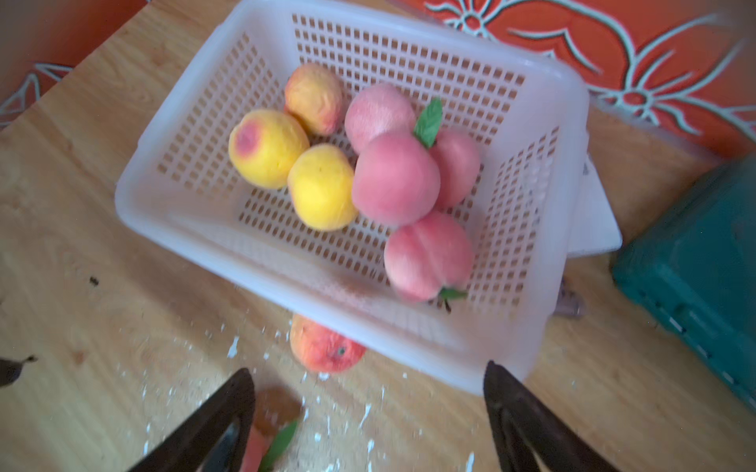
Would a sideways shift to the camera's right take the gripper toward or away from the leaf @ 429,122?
toward
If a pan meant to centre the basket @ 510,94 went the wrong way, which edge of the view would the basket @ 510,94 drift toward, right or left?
right
